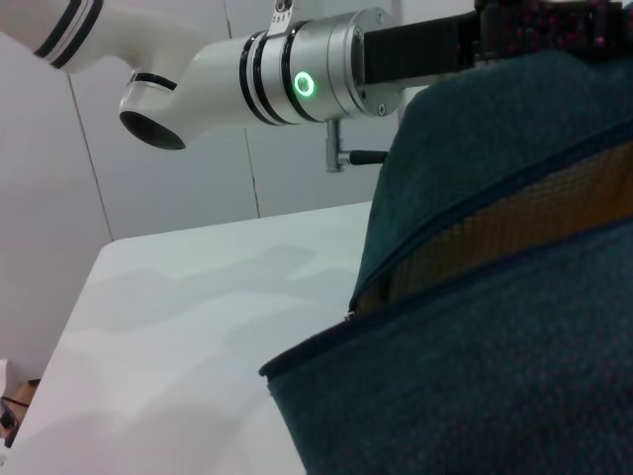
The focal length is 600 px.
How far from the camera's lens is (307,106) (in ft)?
1.143

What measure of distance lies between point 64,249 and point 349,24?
1361 millimetres

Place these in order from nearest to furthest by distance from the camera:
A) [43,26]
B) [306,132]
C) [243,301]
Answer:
[43,26] → [243,301] → [306,132]

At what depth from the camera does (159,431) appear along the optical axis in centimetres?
38.9

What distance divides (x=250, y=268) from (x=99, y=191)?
0.919 m

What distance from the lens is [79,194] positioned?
1415 millimetres

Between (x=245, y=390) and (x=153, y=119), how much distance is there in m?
0.197

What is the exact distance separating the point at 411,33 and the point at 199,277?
0.373m

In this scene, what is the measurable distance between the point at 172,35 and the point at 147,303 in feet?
0.863

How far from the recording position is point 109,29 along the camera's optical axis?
38.2 cm

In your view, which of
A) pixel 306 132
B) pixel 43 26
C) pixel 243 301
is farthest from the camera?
pixel 306 132

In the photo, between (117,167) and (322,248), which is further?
(117,167)

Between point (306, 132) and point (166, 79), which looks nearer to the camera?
point (166, 79)

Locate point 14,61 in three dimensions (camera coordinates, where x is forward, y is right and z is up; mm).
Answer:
(1269, -648, 373)

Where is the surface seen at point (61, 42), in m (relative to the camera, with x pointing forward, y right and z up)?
(0.367, -0.158, 0.120)

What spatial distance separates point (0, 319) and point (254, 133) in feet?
3.090

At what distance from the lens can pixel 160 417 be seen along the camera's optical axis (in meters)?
0.403

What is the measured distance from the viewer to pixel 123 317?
0.540m

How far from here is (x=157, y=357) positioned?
18.56 inches

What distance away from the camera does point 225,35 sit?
1.199 metres

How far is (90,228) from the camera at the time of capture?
146.2 cm

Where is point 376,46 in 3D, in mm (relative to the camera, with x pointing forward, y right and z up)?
(317, 28, 102)
